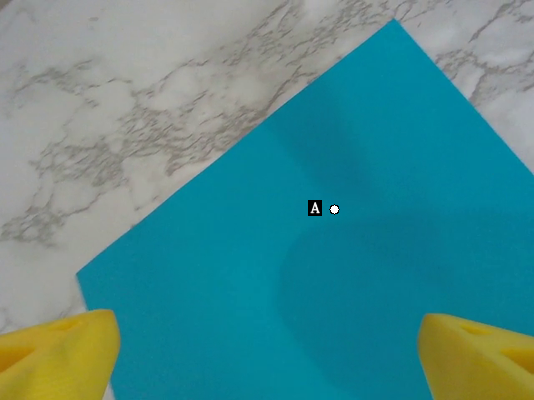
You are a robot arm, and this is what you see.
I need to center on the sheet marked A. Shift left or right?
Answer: Confirmed: right.
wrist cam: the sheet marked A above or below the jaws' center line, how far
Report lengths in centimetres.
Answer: 1.9 centimeters up in the wrist view.
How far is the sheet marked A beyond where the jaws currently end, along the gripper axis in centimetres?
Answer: Estimated 3.9 centimeters.
